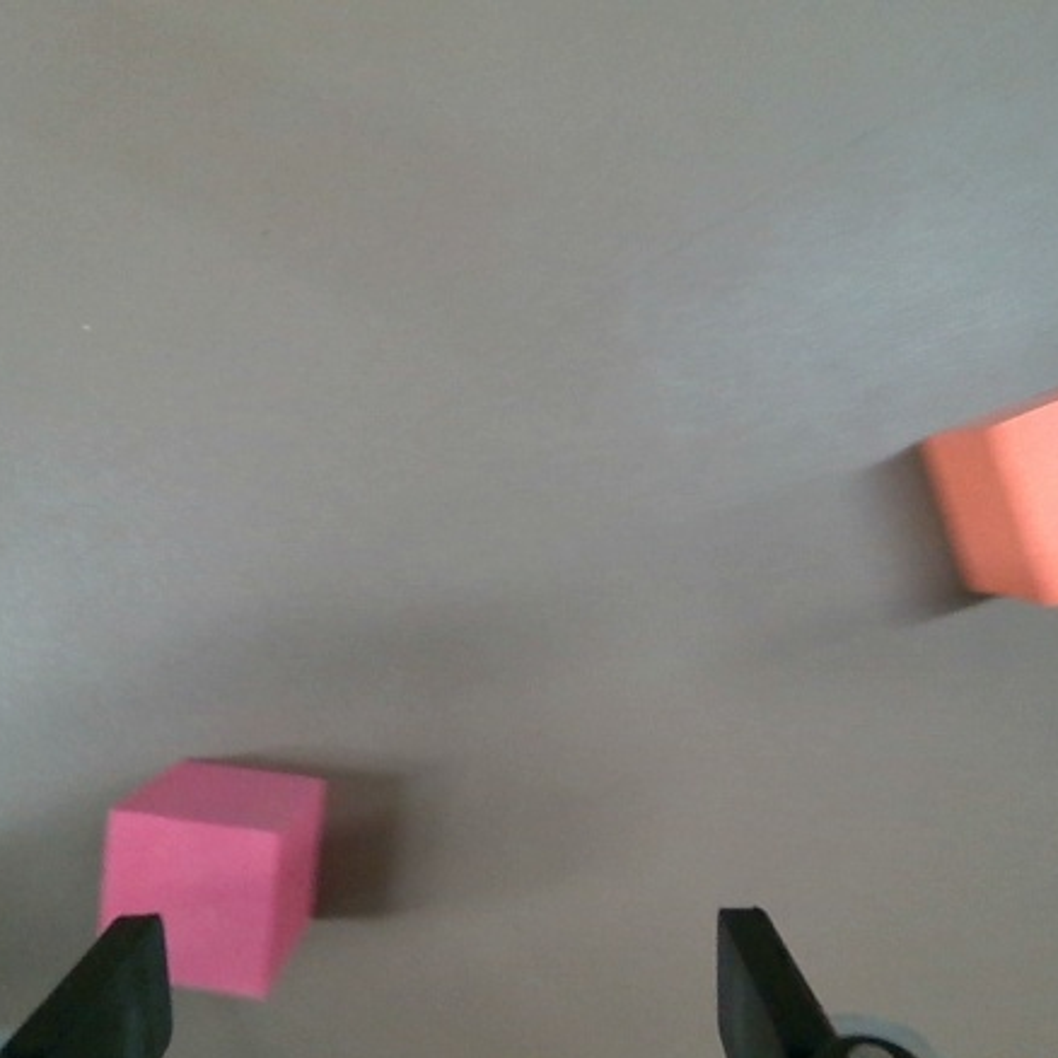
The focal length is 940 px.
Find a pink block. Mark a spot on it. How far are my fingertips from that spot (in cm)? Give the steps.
Where the fingertips would meet: at (446, 924), depth ≈ 16.4 cm
Pink block: at (216, 844), depth ≈ 31.3 cm
Forward = object depth − fingertip depth = 31.3 − 16.4 = 14.9 cm
Right of the fingertips ≈ -8.7 cm
Down from the fingertips ≈ 2.8 cm
Distance = √(forward² + right² + down²) = √(14.9² + (-8.7)² + 2.8²) = 17.5 cm
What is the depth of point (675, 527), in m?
0.350
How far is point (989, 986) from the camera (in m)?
0.355
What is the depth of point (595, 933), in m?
0.366
